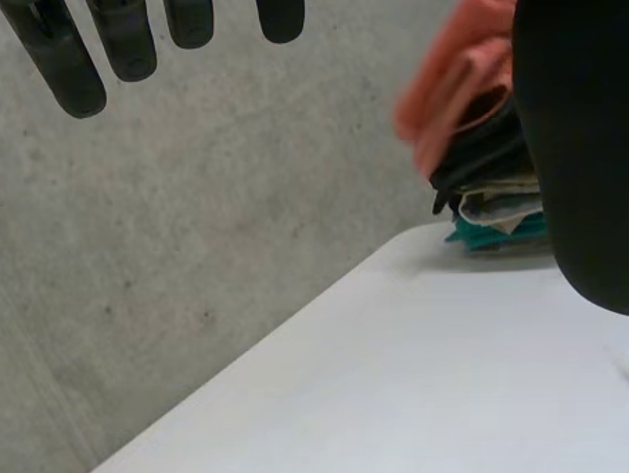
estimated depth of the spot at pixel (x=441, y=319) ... 601mm.
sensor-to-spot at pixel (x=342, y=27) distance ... 985mm.
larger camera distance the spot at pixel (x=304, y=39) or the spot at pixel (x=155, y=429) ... The spot at pixel (x=304, y=39).
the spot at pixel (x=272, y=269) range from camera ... 823mm.
